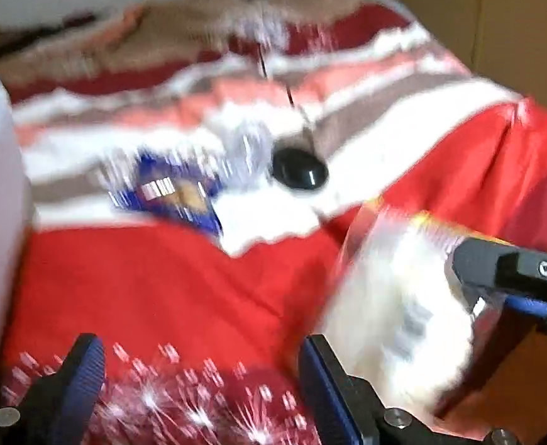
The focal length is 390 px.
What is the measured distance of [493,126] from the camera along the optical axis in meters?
0.299

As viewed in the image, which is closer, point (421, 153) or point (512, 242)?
point (512, 242)

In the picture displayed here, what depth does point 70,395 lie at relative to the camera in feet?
0.247

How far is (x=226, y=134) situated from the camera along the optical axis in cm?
37.7

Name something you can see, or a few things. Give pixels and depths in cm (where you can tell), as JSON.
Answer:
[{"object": "bed", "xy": [181, 291], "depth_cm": 22.3}, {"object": "clear snack bag", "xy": [395, 309]}]

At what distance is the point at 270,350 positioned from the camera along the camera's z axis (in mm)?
219

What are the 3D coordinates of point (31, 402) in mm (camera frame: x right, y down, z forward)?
(-53, 41, 67)

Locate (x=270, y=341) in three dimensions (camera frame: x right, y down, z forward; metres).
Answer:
(0.000, 0.070, 0.223)

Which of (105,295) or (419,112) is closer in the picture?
(105,295)

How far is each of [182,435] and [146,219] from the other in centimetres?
14.3

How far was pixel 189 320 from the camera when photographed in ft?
0.702

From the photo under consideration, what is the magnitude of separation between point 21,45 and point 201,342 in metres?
0.832

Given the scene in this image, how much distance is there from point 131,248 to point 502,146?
30.1cm

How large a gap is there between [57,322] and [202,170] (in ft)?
0.554

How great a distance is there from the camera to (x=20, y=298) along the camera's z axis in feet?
0.583

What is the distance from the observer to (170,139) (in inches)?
13.59

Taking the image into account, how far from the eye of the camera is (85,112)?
38.6 centimetres

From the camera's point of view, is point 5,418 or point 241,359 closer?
point 5,418
